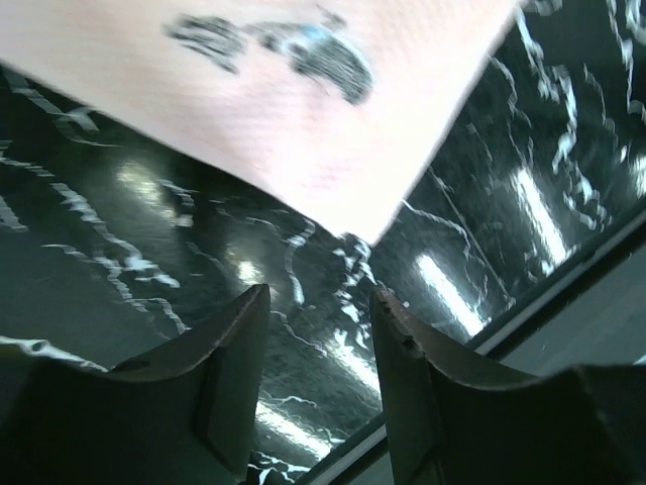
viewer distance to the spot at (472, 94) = 20.2 cm
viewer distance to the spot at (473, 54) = 18.9 cm
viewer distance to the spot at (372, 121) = 19.0 cm
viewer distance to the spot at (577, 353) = 31.8 cm
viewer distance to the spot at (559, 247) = 26.6 cm
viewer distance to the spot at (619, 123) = 23.7 cm
